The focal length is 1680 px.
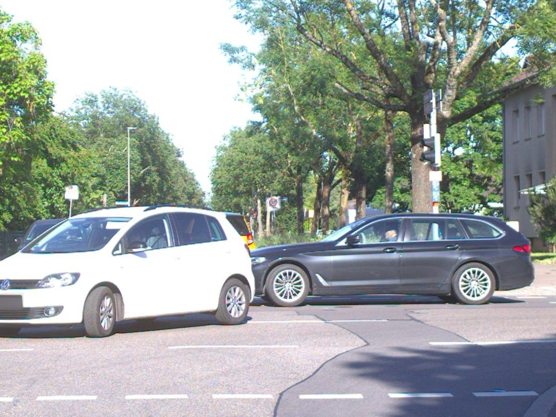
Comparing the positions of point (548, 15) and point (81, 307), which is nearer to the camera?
point (81, 307)

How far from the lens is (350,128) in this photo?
65.6m

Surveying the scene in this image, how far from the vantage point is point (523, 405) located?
12.9m

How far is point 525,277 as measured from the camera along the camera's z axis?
1051 inches

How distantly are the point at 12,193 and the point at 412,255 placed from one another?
140ft

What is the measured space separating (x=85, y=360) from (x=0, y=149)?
37785mm

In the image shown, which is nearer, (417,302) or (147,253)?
(147,253)

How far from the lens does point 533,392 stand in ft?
44.7

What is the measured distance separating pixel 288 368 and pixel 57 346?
163 inches

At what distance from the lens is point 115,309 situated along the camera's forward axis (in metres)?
20.1

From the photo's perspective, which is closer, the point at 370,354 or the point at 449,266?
the point at 370,354

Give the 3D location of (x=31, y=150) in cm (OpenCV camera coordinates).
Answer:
(-817, -190, 5532)

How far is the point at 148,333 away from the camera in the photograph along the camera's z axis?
20513 millimetres

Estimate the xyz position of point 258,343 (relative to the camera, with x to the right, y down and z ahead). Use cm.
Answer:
(-23, 153, 1904)

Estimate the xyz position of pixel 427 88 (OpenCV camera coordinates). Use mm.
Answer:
(3437, -2750, 38698)

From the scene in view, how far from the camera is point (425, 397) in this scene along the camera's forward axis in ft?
44.0

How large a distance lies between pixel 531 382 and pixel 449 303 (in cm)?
1264

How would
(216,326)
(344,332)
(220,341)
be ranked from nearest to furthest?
(220,341) < (344,332) < (216,326)

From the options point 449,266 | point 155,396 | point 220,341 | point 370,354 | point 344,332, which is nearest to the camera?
point 155,396

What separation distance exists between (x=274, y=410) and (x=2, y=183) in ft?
173

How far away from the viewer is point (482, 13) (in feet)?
139

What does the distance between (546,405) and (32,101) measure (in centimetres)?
4317

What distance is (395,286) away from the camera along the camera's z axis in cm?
2642
